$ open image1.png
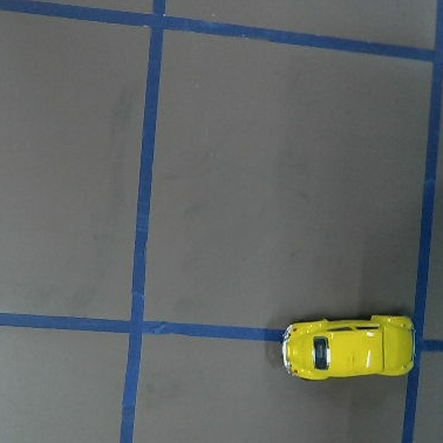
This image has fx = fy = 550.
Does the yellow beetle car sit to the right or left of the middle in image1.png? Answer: right
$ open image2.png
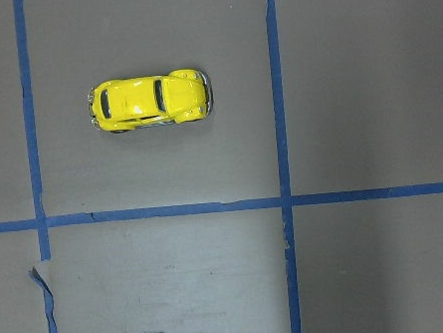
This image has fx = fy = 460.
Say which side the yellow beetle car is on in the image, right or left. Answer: left
